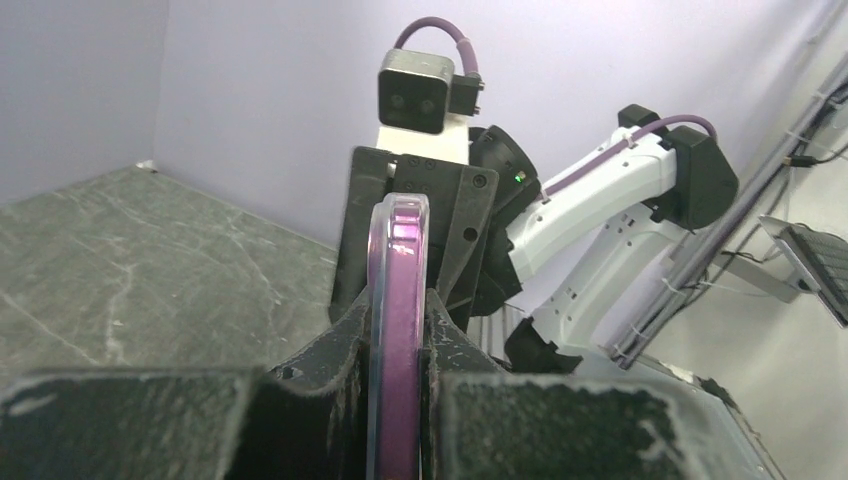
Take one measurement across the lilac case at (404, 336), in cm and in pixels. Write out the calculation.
Real size ≈ 1.1 cm
Edge pixels: (371, 335), (422, 337)
Apparent size = √((422 − 371)² + (337 − 335)²) = 51 px
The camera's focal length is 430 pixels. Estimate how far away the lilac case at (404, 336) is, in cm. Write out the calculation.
Depth = focal length × real size ÷ apparent size = 430 × 1.1 ÷ 51 = 9.3 cm
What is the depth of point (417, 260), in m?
0.10
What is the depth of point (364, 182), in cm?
24.2
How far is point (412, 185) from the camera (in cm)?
25.3
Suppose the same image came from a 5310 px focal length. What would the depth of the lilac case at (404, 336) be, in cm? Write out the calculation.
Depth = focal length × real size ÷ apparent size = 5310 × 1.1 ÷ 51 = 114.5 cm
